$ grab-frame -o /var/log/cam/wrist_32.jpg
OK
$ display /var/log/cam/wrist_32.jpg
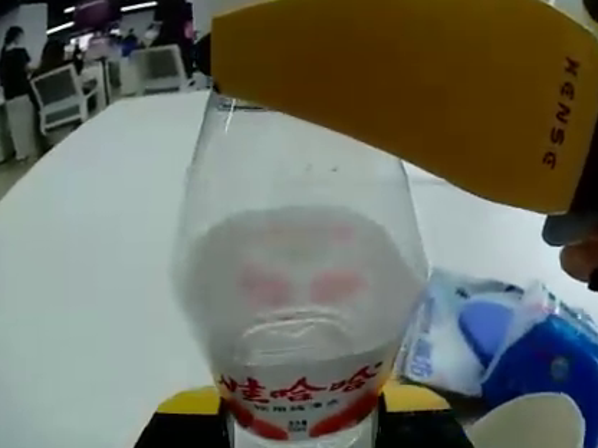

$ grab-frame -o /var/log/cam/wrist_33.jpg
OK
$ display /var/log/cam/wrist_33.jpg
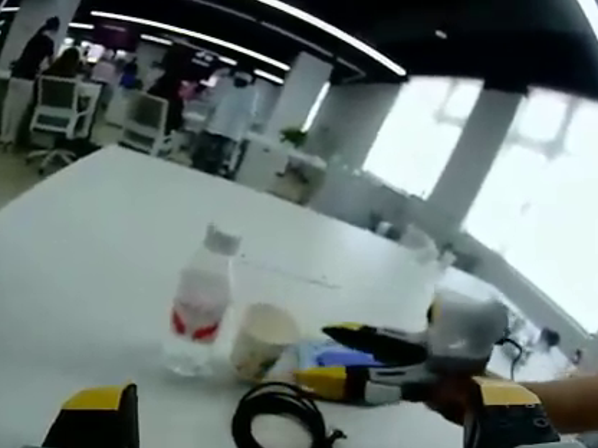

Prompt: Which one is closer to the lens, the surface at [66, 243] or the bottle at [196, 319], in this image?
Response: the bottle at [196, 319]

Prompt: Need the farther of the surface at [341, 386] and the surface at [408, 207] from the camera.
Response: the surface at [408, 207]

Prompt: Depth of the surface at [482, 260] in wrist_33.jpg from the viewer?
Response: 246.0 centimetres

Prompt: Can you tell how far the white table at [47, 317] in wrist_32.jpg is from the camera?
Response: 16.6 centimetres

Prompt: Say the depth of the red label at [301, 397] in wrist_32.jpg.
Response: 6.4 centimetres

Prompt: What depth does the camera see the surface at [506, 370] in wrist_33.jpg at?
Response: 65.8 centimetres

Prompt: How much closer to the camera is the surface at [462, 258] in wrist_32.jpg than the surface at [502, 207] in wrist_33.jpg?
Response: 222.1 centimetres

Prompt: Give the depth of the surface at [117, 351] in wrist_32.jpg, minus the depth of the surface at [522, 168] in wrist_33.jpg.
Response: -223.6 centimetres

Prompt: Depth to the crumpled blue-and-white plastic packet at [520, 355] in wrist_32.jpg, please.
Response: 13.9 centimetres

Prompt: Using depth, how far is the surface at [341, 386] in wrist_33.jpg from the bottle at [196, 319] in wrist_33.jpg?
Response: 15.2 centimetres

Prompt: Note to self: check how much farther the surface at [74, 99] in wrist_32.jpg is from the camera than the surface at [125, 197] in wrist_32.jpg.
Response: 152.0 centimetres

